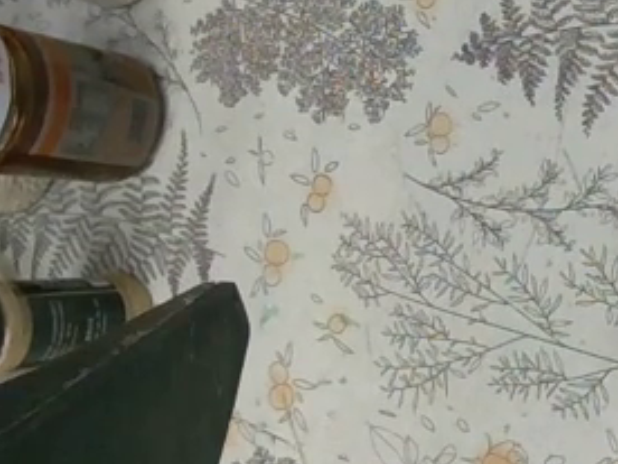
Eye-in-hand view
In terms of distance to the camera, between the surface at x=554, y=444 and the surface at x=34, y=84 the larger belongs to the surface at x=34, y=84.
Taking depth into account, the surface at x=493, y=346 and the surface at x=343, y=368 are seven centimetres apart.
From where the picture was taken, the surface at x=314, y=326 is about forty-two centimetres away.
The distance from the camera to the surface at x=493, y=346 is thirty-seven centimetres.
